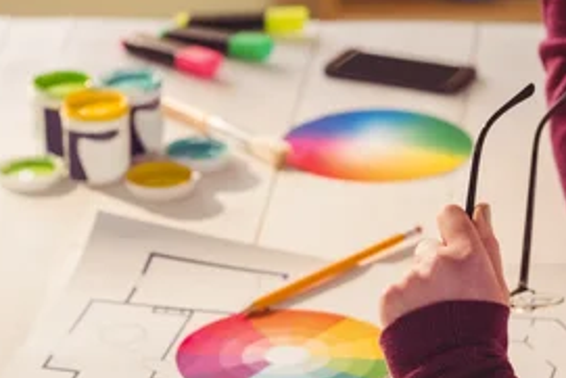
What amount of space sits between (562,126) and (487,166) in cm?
16

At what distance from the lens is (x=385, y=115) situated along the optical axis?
169 centimetres

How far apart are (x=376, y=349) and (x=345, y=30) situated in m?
0.65

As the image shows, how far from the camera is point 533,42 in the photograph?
1845 mm

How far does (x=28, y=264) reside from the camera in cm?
143

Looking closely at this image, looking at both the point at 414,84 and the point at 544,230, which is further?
the point at 414,84

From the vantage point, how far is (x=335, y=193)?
1.54 m

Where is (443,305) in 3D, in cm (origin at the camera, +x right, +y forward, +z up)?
(10, 108, -7)

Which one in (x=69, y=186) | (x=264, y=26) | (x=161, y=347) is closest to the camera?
(x=161, y=347)

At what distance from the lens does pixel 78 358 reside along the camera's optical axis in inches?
50.9

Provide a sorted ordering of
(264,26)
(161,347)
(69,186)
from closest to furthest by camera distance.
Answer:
(161,347)
(69,186)
(264,26)

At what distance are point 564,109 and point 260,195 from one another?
0.28 m

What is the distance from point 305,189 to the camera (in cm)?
155

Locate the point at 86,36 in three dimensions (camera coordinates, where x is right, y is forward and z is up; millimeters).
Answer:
(-205, 1881, 159)

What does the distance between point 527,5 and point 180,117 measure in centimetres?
159

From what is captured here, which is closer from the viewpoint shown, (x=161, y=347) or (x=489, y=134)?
(x=161, y=347)

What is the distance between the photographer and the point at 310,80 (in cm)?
177

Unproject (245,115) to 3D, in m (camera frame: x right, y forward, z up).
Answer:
(-0.04, 1.69, 0.07)

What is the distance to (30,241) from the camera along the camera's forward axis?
1469 millimetres

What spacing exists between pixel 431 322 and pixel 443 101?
0.67 m

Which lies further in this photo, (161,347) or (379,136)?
(379,136)

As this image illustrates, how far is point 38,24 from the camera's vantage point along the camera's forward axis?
1924mm

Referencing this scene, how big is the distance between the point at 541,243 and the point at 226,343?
0.30 meters
